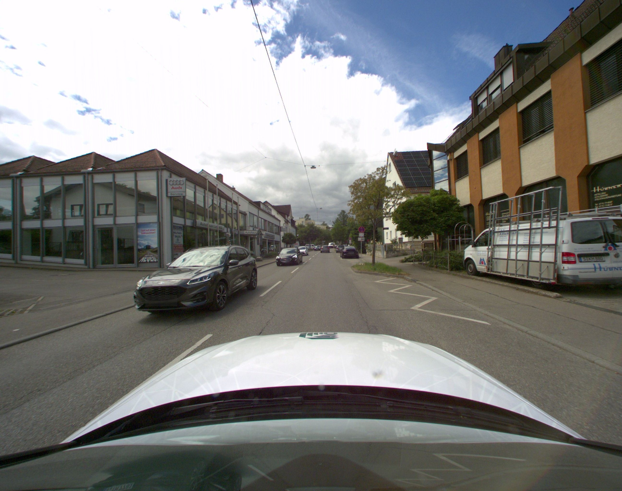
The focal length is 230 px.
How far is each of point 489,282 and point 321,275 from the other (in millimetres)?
6514

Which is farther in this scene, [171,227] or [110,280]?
[171,227]

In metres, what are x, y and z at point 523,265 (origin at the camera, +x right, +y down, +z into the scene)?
(6.04, 0.60, 6.75)

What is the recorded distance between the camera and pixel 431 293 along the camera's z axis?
693 centimetres

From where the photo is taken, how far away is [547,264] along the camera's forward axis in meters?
6.02

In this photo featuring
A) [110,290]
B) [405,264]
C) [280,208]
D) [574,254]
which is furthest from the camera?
[280,208]

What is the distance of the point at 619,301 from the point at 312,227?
75630mm

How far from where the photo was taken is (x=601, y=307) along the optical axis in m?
4.68

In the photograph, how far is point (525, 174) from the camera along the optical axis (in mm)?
9577

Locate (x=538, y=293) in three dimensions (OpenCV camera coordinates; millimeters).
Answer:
(5719, 1241, 5971)

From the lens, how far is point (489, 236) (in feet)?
26.2

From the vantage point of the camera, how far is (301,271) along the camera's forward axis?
13.6m

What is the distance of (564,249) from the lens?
18.7ft

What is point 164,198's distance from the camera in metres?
15.2

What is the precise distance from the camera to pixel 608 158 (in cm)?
682

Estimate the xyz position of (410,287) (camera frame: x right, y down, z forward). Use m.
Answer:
(3.20, 1.45, 7.81)

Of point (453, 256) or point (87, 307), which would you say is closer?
point (87, 307)

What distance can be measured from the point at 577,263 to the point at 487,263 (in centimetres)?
242

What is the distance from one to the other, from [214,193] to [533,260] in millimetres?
22548

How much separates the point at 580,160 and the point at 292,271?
12270mm

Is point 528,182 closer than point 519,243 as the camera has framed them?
No

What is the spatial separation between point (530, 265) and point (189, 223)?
19369 mm

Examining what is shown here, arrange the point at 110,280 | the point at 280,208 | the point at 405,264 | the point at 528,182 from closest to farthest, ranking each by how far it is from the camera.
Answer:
1. the point at 528,182
2. the point at 110,280
3. the point at 405,264
4. the point at 280,208
